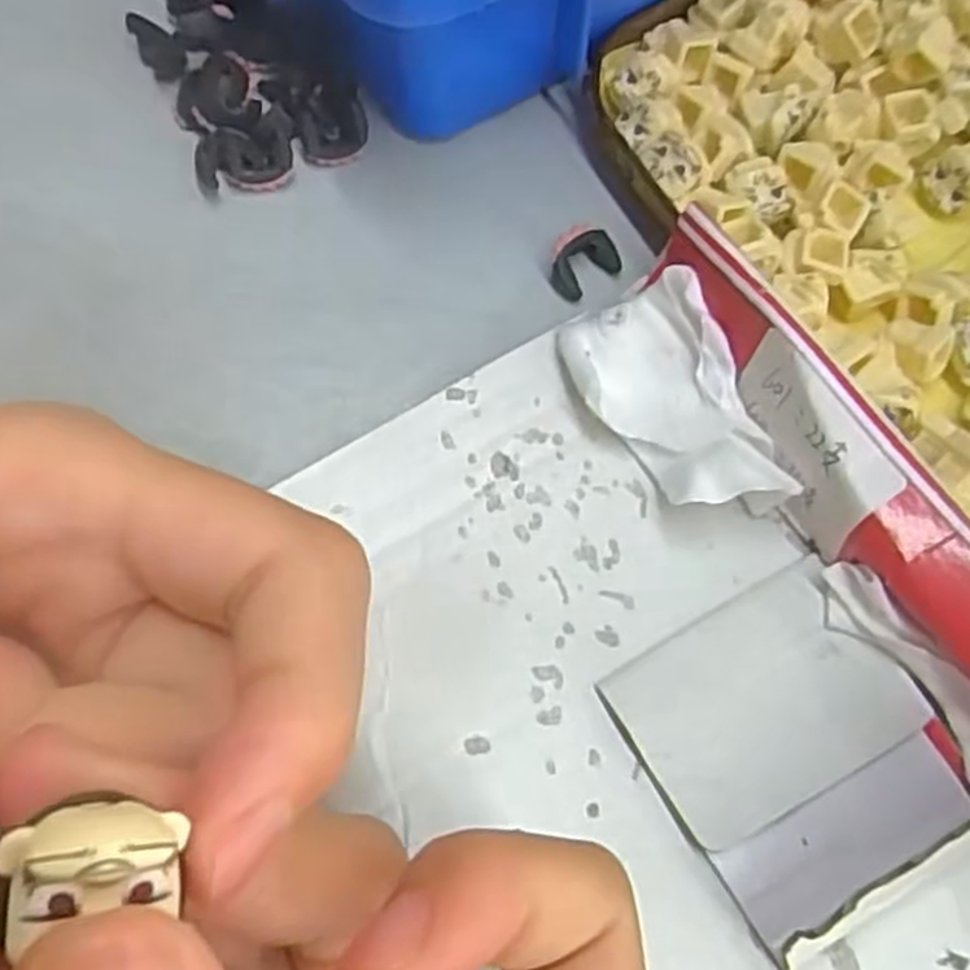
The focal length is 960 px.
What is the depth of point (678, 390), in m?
0.19
